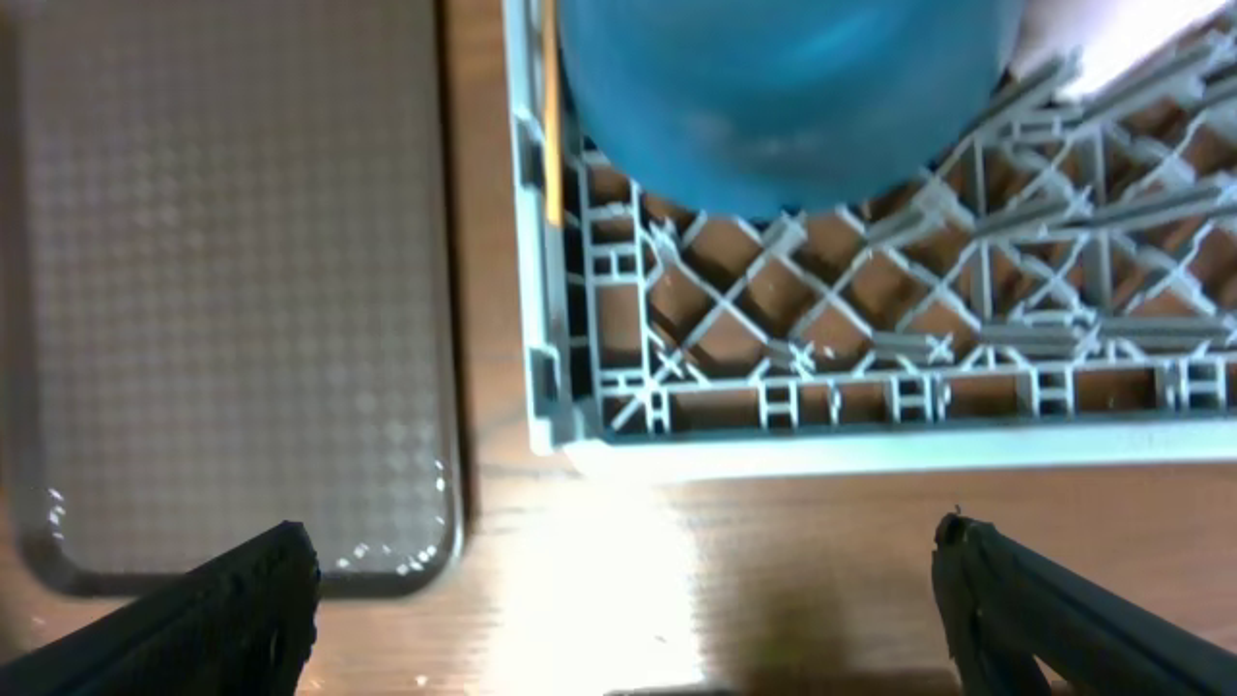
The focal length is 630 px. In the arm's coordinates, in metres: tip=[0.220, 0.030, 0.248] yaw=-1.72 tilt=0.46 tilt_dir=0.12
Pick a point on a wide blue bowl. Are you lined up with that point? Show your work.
Wide blue bowl: at (766, 107)
Going straight down, the gripper lands at: (674, 416)
Error right in the picture ≈ 0.038 m
Error up in the picture ≈ 0.126 m
Picture right, in the arm's axes = (cos(yaw), sin(yaw)) = (cos(-1.72), sin(-1.72)) = (-0.149, -0.989)
Picture up, in the arm's axes = (-sin(yaw), cos(yaw)) = (0.989, -0.149)
Move = error right × picture right + error up × picture up = 0.038 × (-0.149, -0.989) + 0.126 × (0.989, -0.149) = (0.119, -0.056) m
New position = tip + move = (0.220, 0.030) + (0.119, -0.056) = (0.339, -0.026) m
Distance to move = √(0.119² + (-0.056)²) = 0.132 m
Lined up (within 0.02 m)? 0.132 ≥ 0.02, so no
